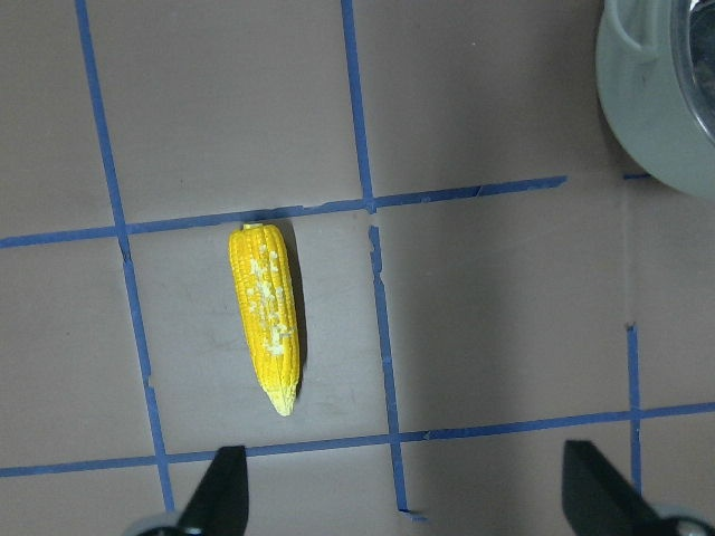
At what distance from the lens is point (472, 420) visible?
20.43 inches

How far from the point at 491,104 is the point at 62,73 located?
1.282 ft

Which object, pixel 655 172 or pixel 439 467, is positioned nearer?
pixel 655 172

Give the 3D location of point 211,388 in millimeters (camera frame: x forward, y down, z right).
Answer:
(518, 118, -149)

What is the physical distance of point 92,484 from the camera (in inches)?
21.08

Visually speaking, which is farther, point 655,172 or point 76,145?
point 76,145

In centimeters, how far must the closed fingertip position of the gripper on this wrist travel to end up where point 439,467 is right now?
40.0

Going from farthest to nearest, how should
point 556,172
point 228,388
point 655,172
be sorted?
point 228,388 > point 556,172 > point 655,172

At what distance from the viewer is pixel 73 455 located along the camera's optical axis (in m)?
0.530

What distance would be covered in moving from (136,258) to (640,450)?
53.4 centimetres

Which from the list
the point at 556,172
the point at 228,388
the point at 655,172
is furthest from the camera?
the point at 228,388

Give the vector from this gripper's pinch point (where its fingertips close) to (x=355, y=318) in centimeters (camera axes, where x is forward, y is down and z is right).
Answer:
(34.4, -1.0, -1.7)

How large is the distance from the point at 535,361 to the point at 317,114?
0.315 meters

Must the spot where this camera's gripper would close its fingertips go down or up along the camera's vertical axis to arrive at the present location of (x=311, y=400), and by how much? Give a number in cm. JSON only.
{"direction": "down", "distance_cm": 7.3}

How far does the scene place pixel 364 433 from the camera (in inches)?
20.60

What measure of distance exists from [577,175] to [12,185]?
0.528 meters

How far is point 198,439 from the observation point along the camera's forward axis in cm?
52.7

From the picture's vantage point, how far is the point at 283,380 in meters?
0.478

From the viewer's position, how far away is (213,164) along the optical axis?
482 millimetres

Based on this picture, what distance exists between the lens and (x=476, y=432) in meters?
0.521

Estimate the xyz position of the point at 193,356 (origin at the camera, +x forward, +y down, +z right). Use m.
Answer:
(0.513, 0.086, -0.165)

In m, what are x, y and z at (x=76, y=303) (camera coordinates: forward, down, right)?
(0.504, 0.032, -0.277)

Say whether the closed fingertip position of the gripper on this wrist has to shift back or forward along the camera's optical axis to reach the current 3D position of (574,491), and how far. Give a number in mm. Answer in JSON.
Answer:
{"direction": "back", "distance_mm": 24}

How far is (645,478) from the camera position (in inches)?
20.74

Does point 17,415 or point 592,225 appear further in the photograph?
point 17,415

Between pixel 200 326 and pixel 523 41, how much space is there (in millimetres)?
400

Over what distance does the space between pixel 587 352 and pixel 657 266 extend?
0.344 ft
